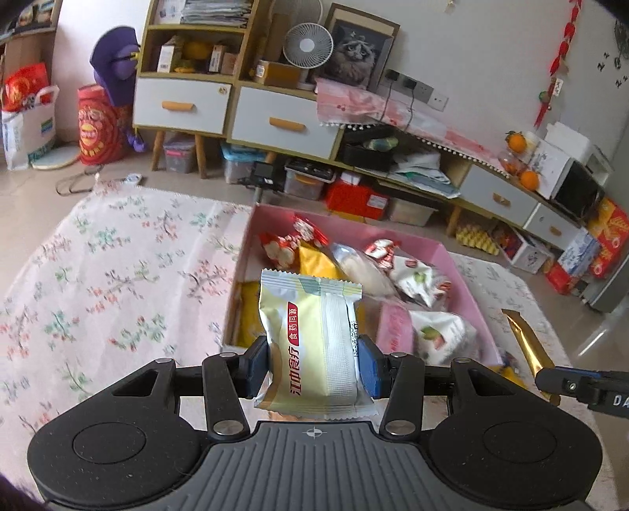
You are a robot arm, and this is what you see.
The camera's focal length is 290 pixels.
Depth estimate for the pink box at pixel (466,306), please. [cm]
Around 30.0 centimetres

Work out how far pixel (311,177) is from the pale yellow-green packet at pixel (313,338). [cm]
Around 101.0 centimetres

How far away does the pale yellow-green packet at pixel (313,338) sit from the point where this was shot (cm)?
Around 14.3 centimetres

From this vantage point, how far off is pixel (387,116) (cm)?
Around 90.8 centimetres

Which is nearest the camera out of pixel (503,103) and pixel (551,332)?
Pixel (551,332)

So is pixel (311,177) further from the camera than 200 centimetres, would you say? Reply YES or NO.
NO

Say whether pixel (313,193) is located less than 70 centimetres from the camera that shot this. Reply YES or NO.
NO

